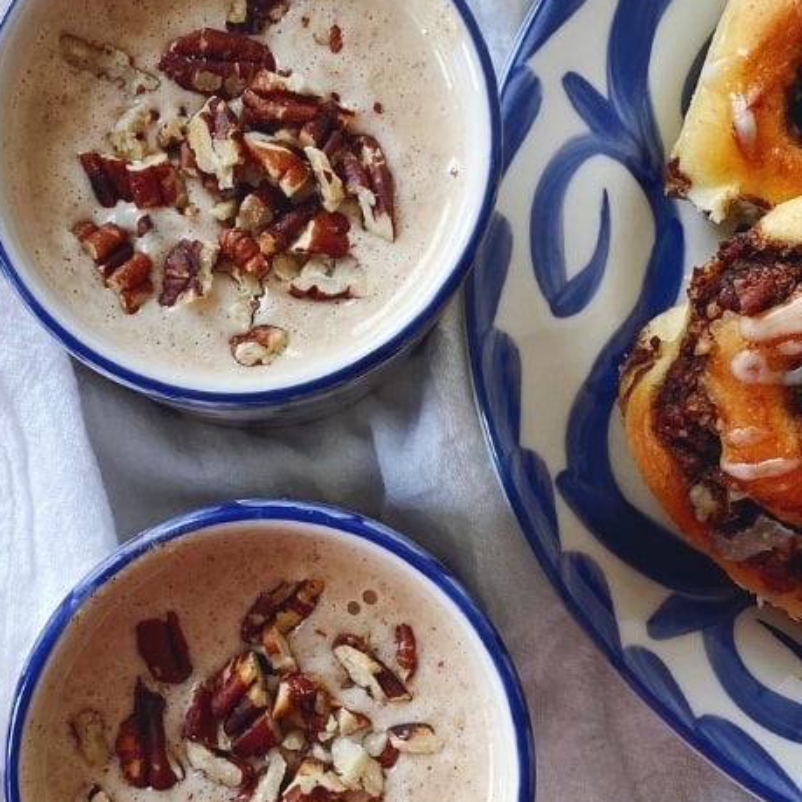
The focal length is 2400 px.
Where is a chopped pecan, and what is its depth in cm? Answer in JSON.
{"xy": [215, 62], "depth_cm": 42.5}
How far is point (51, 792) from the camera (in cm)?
43.5
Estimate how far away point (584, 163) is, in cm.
45.3
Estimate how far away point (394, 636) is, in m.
0.434
